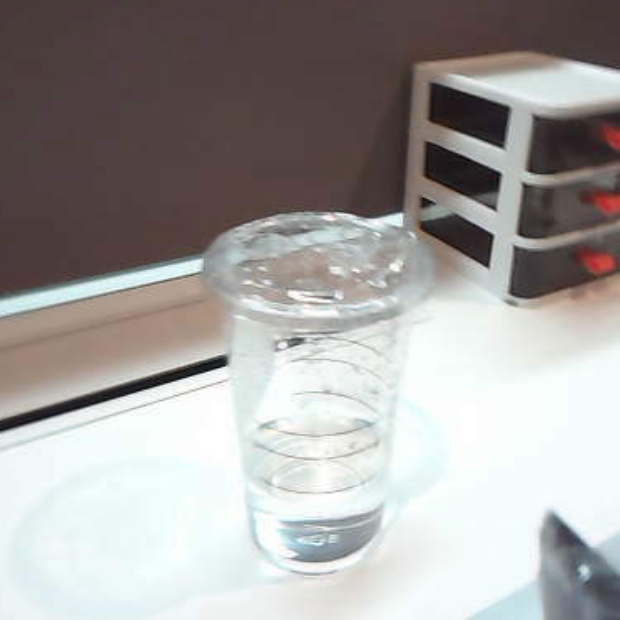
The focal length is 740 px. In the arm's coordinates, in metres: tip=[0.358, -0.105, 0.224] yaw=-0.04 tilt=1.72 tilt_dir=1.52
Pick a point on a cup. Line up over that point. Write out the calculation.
Cup: at (316, 286)
Where the gripper would land: below the image
Error right in the image ≈ 0.005 m
Error up in the image ≈ 0.185 m
Image right, in the arm's axes = (cos(yaw), sin(yaw)) = (cos(-0.04), sin(-0.04)) = (0.999, -0.040)
Image up, in the arm's axes = (-sin(yaw), cos(yaw)) = (0.040, 0.999)
Move = error right · image right + error up · image up = 0.005 · (0.999, -0.040) + 0.185 · (0.040, 0.999) = (0.012, 0.185) m
New position = tip + move = (0.358, -0.105) + (0.012, 0.185) = (0.370, 0.080) m
Distance to move = √(0.012² + 0.185²) = 0.185 m
Lined up before moving (within 0.02 m)? 0.185 ≥ 0.02, so no
